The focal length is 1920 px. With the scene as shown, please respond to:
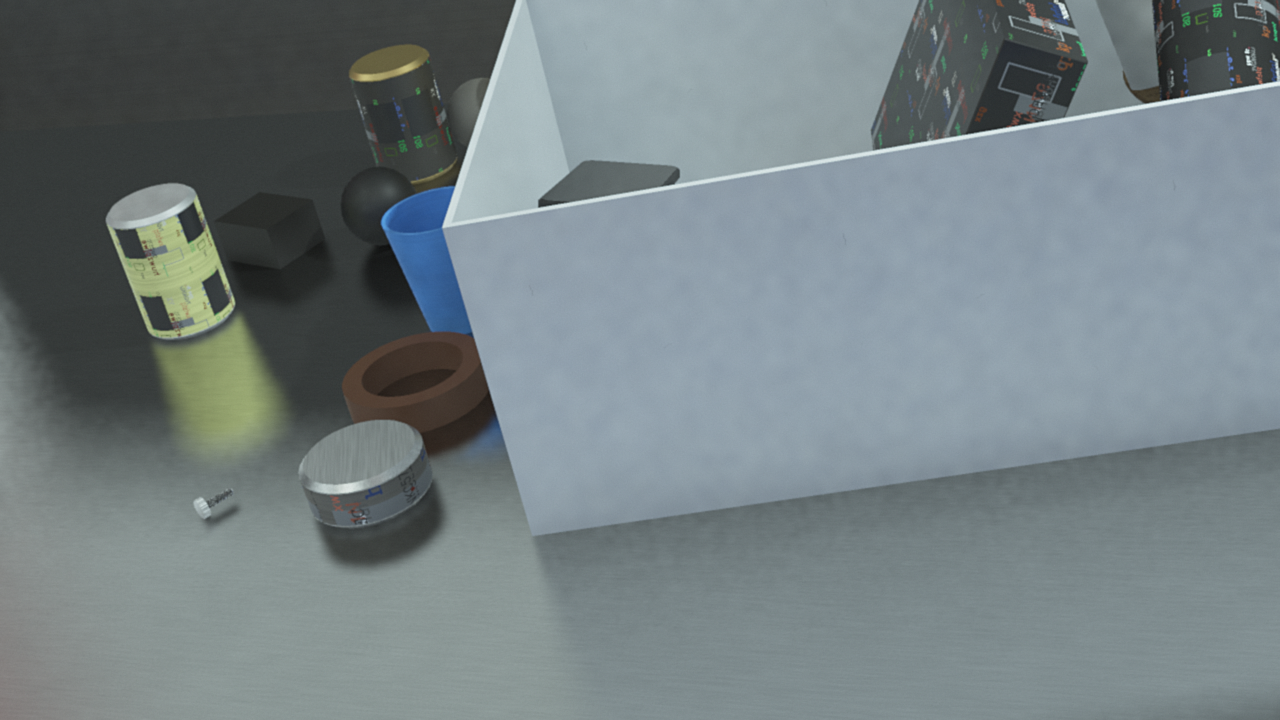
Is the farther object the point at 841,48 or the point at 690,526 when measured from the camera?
the point at 841,48

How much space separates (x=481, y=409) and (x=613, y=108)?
10.90 inches

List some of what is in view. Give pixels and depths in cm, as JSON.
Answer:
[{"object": "can", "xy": [171, 261], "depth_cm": 153.3}, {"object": "bolt", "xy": [208, 504], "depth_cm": 131.5}]

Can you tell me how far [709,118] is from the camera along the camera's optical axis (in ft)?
4.883

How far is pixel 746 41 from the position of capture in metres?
1.455

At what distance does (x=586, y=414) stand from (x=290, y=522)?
24.9cm

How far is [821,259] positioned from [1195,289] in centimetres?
21.4

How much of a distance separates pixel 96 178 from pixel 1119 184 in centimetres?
119.6

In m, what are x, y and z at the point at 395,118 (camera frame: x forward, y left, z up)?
(1.713, 0.218, 0.215)

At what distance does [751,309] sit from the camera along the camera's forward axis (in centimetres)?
112.1

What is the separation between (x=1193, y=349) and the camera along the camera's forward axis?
3.669ft

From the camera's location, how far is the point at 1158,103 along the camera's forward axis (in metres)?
1.047

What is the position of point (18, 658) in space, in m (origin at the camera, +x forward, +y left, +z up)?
(1.216, 0.393, -0.189)

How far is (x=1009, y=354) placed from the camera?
112.7 centimetres

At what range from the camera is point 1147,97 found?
135.2 cm

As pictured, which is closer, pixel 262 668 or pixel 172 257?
pixel 262 668

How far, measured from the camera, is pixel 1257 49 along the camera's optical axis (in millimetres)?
1141

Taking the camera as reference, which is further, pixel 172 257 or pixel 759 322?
pixel 172 257
